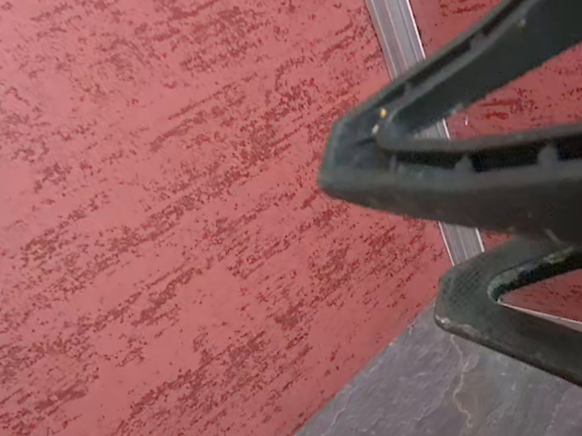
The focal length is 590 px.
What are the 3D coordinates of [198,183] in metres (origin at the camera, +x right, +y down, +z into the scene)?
(-0.075, -0.025, 0.580)

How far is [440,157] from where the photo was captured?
10.3 centimetres

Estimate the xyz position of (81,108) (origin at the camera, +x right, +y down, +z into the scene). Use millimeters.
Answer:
(-153, -75, 530)

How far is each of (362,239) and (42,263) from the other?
31.3 cm

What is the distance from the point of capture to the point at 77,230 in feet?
1.75

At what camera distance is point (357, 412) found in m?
0.62

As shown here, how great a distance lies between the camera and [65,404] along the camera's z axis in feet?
1.75

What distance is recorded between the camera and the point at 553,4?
0.10 metres

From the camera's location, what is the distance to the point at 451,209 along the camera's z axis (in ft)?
0.32

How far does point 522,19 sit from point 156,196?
480mm

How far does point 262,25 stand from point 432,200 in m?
0.54

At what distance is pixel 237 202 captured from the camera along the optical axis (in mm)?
599

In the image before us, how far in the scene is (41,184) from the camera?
51.8 centimetres

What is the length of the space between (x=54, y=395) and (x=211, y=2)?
0.34 meters

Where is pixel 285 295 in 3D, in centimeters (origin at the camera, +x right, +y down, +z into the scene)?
(-0.1, 7.7, 63.0)

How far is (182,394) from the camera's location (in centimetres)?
58.1
